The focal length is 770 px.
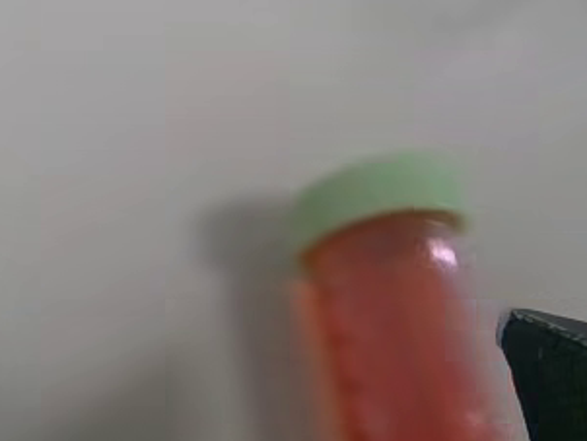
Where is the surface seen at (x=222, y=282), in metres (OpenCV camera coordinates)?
(-0.015, 0.013, 0.161)

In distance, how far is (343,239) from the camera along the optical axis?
0.150 meters

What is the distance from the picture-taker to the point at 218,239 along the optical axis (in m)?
0.165

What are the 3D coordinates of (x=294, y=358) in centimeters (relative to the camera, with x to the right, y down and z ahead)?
(0.0, 2.8, 15.7)

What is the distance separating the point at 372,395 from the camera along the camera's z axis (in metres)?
0.141

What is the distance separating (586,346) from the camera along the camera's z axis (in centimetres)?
8.7

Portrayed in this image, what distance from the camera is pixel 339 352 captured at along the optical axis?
0.483 ft

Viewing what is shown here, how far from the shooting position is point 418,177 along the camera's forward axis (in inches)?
5.93

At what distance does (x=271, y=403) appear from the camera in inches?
5.98

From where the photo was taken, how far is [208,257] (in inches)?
6.42

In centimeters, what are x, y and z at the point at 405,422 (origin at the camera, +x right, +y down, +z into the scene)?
(1.9, 3.6, 13.8)

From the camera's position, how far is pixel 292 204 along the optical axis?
0.172 metres
